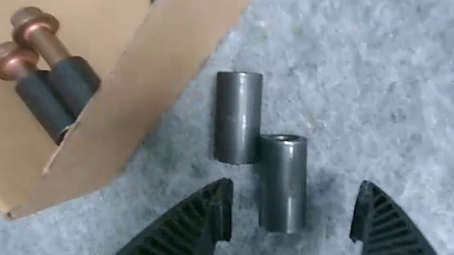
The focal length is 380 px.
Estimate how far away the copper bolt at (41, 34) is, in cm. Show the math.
Actual span ≈ 3.3 cm
Edges: (13, 14), (69, 53)
Span in pixels = √((69 − 13)² + (53 − 14)²) = 68 px
Distance from the camera = focal length × actual span / span in pixels = 380 × 3.3 / 68 = 18.4 cm
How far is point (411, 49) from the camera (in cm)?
13.5
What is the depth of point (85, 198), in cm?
20.2
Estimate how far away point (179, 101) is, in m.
0.17
